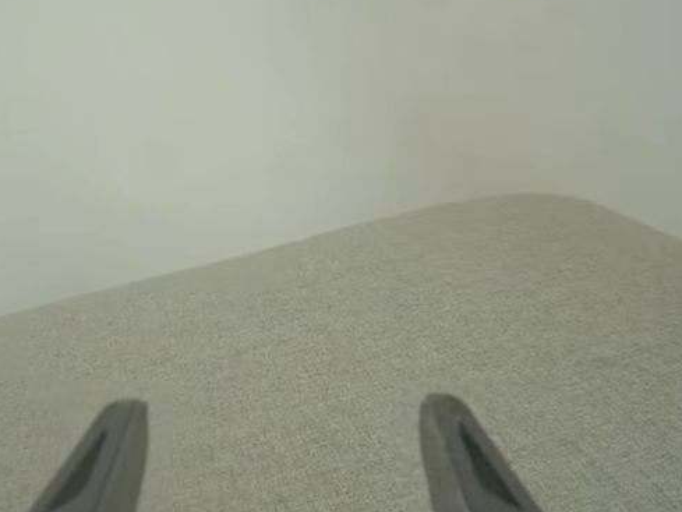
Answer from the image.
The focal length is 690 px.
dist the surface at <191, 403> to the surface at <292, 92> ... 37.3 cm.
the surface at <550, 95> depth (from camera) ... 66.4 cm.
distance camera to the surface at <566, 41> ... 65.2 cm.
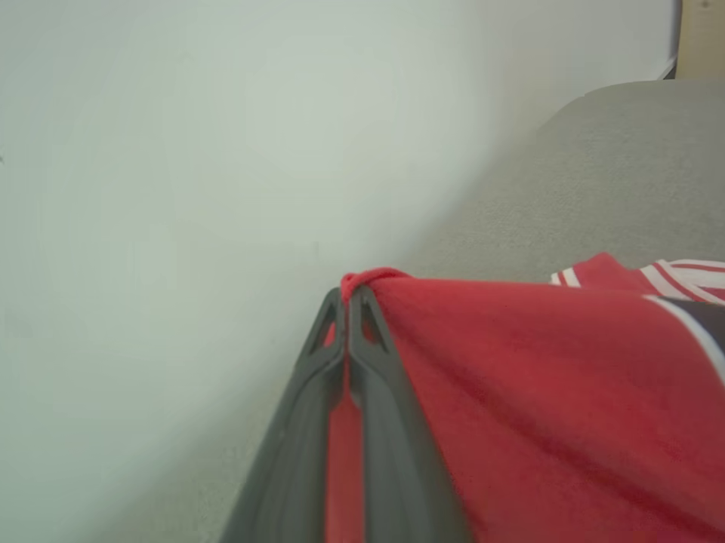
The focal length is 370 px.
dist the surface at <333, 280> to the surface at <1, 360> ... 36.3 cm.
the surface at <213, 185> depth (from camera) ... 38.3 cm.
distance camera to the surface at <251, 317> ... 45.0 cm.
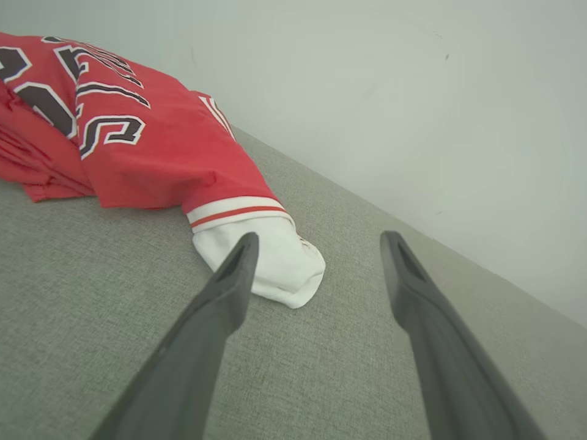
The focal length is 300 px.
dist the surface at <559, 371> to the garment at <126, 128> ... 52.0 cm.
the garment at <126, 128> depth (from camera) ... 21.0 cm.
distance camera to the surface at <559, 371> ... 32.5 cm.
